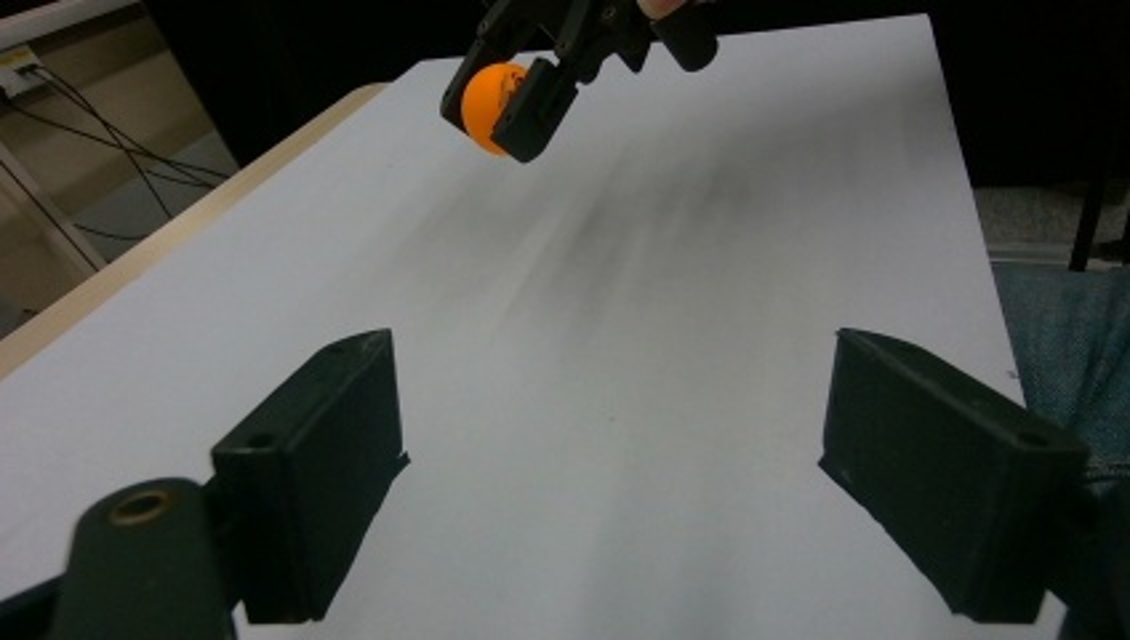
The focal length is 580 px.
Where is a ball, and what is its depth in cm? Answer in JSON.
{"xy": [486, 108], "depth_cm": 25.4}
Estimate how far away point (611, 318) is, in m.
0.286
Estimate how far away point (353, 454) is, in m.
0.080
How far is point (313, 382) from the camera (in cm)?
7.9
